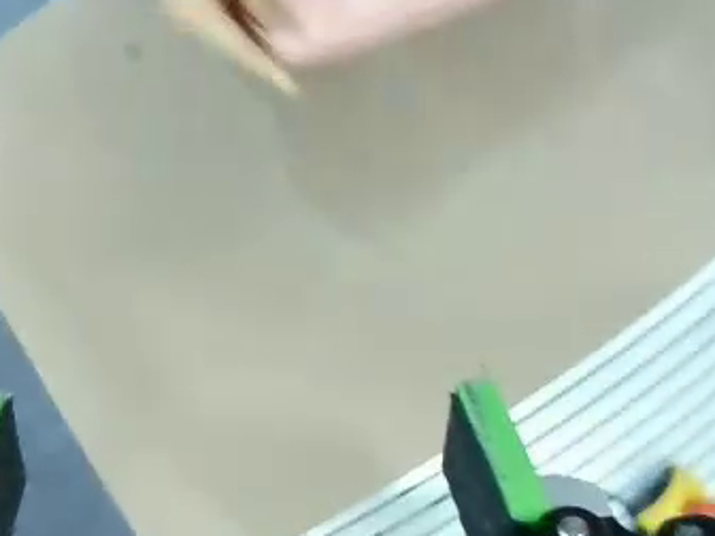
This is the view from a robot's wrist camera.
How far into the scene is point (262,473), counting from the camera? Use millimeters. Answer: ~730 mm
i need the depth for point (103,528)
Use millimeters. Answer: ~1657 mm
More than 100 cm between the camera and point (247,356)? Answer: no
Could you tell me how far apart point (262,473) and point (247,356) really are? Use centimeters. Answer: ~11.7 cm
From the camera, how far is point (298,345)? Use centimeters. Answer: ~73.1 cm
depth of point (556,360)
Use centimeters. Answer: ~73.6 cm
